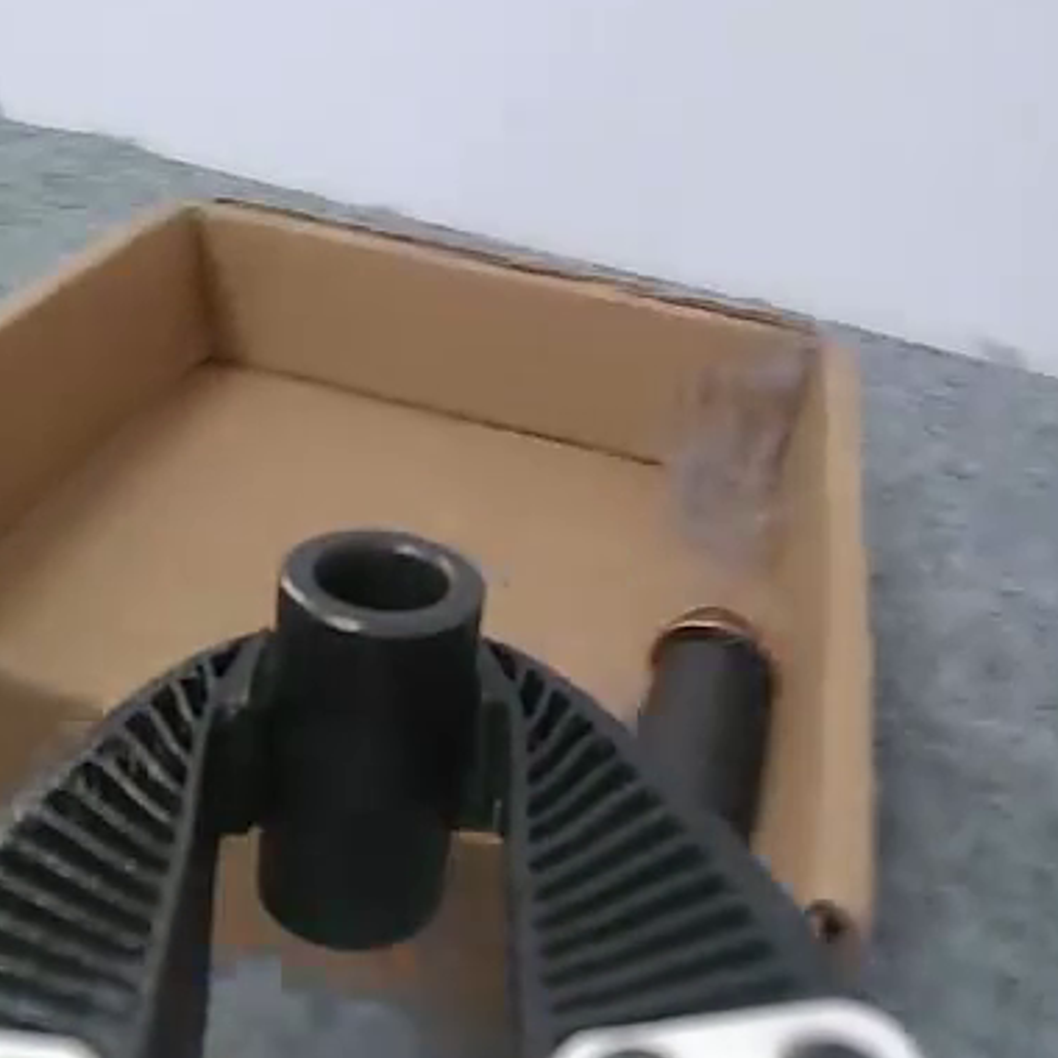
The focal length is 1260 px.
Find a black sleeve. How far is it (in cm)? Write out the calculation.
Position in the image: (366, 755)
Edges: (259, 736), (479, 742)
Apparent span = sqrt((479 - 259)^2 + (742 - 736)^2) = 220 px
True span: about 2.1 cm
Depth = focal length * true span / apparent span = 1260 * 2.1 / 220 = 12.0 cm
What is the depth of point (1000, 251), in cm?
37.9
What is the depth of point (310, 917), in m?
0.122
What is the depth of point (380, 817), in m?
0.116
